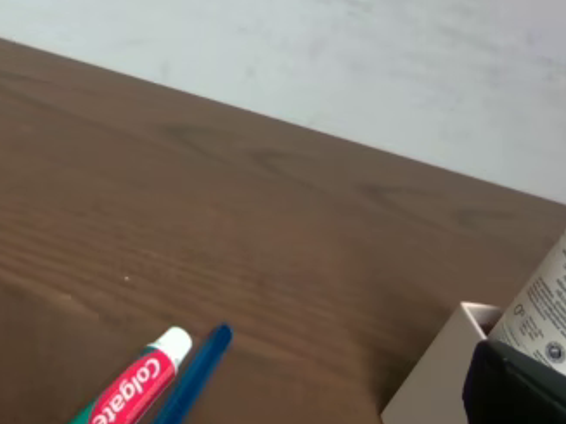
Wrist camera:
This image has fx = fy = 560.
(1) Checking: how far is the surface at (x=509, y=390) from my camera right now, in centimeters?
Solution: 9.2
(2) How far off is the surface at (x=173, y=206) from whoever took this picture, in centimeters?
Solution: 43.0
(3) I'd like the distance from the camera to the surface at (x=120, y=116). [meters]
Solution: 0.513
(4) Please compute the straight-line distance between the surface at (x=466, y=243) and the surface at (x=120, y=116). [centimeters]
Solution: 33.8
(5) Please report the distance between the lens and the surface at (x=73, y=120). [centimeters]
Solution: 48.1
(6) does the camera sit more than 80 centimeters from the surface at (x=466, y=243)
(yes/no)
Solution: no
